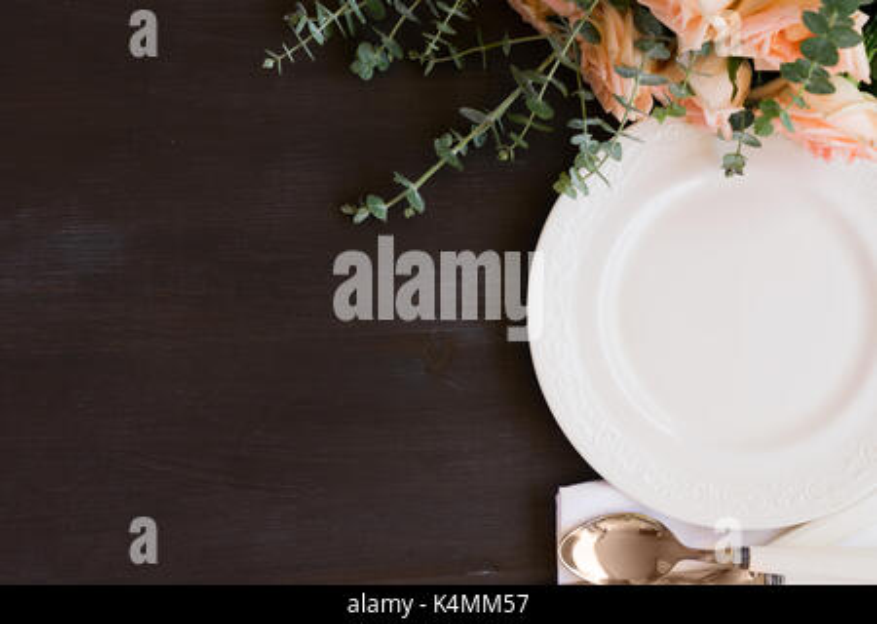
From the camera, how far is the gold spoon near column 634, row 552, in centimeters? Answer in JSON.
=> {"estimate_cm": 90.5}
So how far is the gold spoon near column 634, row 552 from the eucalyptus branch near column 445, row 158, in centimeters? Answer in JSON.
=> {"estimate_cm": 29.2}
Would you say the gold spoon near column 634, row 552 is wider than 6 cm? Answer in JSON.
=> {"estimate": false}
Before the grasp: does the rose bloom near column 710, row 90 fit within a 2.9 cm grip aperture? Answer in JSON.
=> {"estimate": false}
